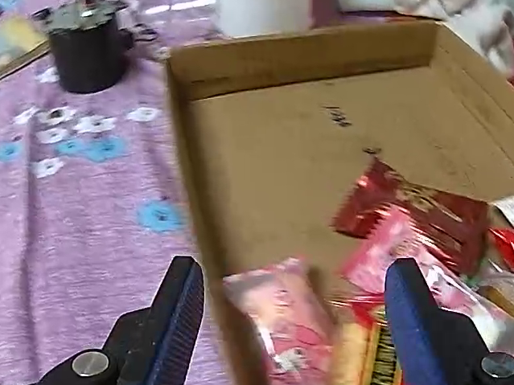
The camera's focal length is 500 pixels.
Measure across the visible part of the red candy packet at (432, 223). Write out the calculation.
Physical span ≈ 7.4 cm
Edge pixels: (351, 191), (484, 245)
Apparent span = √((484 - 351)² + (245 - 191)²) = 144 px
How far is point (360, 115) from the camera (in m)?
0.322
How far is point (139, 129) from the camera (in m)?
0.310
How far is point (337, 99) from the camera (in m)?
0.334
